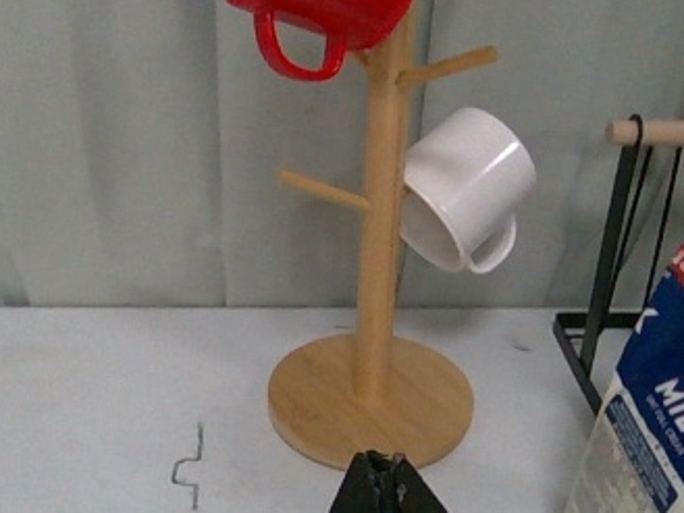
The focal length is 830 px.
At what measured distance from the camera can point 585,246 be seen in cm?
58.9

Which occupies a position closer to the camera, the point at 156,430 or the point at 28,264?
the point at 156,430

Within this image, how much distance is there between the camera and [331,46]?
0.37 meters

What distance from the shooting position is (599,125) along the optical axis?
537mm

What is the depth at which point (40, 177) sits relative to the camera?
521mm

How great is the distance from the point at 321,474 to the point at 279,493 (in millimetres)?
27

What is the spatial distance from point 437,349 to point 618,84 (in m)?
0.21

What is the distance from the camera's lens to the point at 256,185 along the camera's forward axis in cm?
53.1

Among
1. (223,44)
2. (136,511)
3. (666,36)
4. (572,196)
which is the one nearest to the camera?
(136,511)

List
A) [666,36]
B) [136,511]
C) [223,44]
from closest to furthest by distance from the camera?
[136,511], [223,44], [666,36]

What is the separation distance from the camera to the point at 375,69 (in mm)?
405

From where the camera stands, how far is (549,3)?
0.48 m

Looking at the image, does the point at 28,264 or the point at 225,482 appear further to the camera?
the point at 28,264

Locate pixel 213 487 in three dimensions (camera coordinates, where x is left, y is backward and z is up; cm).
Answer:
(7.1, -45.1, -12.8)

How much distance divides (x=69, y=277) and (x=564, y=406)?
34.6 centimetres

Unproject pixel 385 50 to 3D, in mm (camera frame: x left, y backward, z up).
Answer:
(-20, -398, 97)

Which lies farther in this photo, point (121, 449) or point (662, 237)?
point (662, 237)

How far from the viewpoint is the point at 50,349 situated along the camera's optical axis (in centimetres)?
56.0

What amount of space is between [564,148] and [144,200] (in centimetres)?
27.2

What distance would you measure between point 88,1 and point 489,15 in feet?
0.74

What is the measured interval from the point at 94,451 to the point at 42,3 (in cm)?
25.7

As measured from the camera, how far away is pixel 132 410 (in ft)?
1.66

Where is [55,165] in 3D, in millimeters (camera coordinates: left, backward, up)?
(181, -516, 58)
